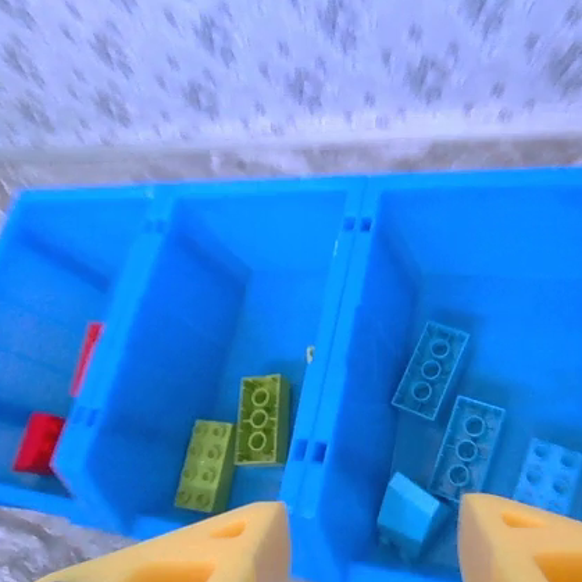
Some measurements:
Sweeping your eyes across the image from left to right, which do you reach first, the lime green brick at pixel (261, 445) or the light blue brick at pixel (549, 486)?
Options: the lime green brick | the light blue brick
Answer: the lime green brick
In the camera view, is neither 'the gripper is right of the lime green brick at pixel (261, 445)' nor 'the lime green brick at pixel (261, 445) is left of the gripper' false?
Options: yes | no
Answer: yes
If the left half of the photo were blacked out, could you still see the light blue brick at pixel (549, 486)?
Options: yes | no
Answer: yes
